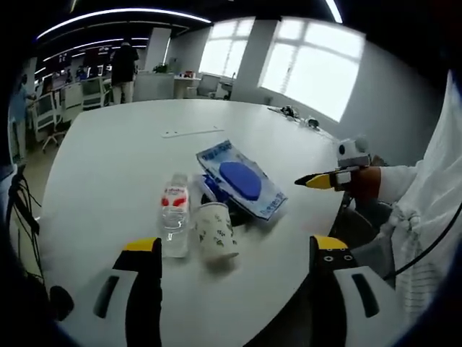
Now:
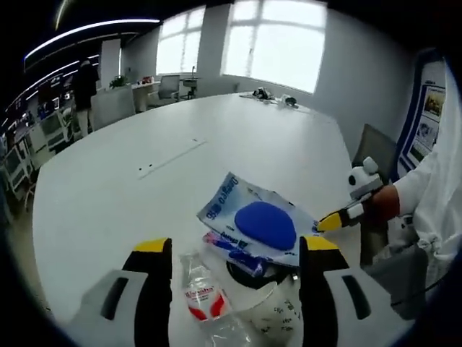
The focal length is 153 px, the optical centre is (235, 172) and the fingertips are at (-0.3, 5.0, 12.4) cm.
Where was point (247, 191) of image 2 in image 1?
[236, 156]
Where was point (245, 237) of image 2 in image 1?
[222, 178]
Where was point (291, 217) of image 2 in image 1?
[261, 182]
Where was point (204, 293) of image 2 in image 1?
[176, 191]
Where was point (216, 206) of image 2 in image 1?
[211, 154]
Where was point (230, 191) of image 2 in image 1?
[224, 150]
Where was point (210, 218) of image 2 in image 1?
[204, 159]
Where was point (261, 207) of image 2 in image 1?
[241, 167]
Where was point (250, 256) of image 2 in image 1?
[218, 188]
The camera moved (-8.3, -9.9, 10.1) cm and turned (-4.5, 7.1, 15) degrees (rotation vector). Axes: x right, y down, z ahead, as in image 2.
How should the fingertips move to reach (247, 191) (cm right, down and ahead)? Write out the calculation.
Match in image 1: (236, 156)
Lens distortion: small
With the camera's turn undone = (236, 156) rotated by (4.5, -7.1, -15) degrees = (211, 146)
Parallax in y = 146 - 191 = -45 px
Pixels from centre = 146 - 172 = -26 px
Depth = (focal length * move down - pixels from centre * move ahead) / parallax = (153 * (-9.9) - (-26) * 10.1) / (-45) = (-1514.7 - (-262.6)) / (-45) = -1252.1 / (-45) = 27.8 cm
Right of the camera ≈ 2.3 cm
Down from the camera ≈ 3.6 cm
From the fingertips = (right, down, depth) - fingertips = (2.3, 3.6, 27.8) - (-0.3, 5.0, 12.4) = (2.6, -1.4, 15.4) cm
Between the fingers? no
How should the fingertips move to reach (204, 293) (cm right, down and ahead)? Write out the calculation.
Match in image 1: (176, 191)
Lens distortion: too large to triangulate
Depth by eye ≈ 13.6 cm
Right of the camera ≈ -3.7 cm
Down from the camera ≈ 14.3 cm
From the fingertips = (right, down, depth) - fingertips = (-3.7, 14.3, 13.6) - (-0.3, 5.0, 12.4) = (-3.4, 9.3, 1.2) cm
Between the fingers? no
